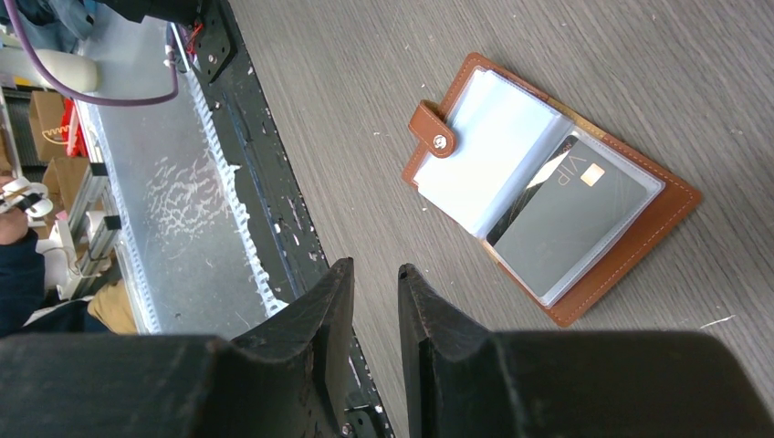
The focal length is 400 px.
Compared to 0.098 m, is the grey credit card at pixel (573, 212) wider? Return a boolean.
False
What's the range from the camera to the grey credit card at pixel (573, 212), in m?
About 0.227 m
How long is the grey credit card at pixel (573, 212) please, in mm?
About 90 mm
